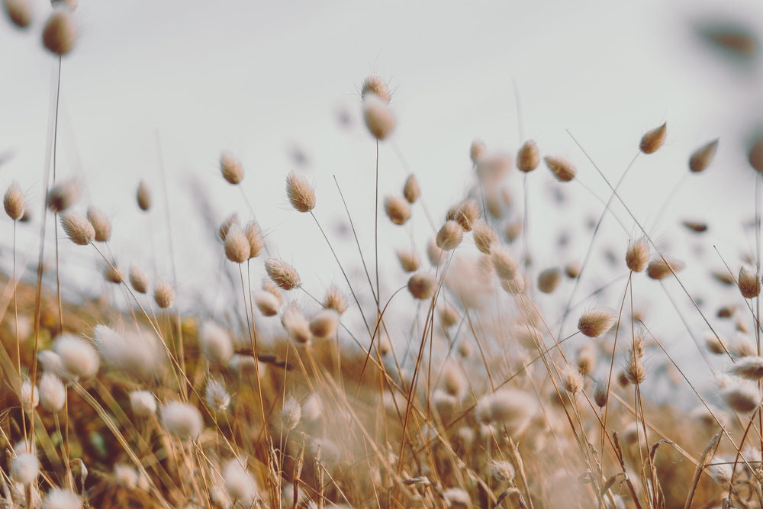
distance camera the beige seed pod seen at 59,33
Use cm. 41.8 centimeters
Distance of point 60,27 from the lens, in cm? 41.5 centimeters
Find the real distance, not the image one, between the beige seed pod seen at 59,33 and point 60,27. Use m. 0.004 meters
